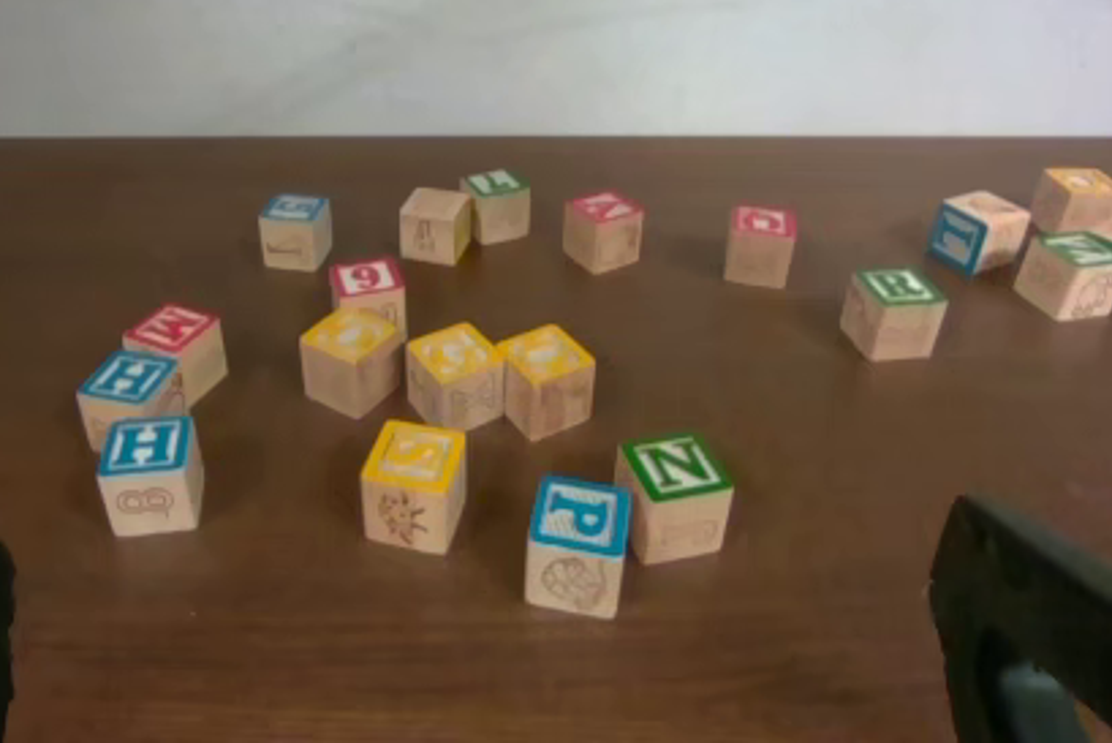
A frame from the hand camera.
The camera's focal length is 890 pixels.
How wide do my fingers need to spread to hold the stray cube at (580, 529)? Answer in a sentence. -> The breadth of the stray cube at (580, 529) is about 2.9 centimeters.
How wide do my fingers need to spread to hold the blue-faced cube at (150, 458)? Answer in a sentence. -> In reality, the blue-faced cube at (150, 458) is 3.4 centimeters wide.
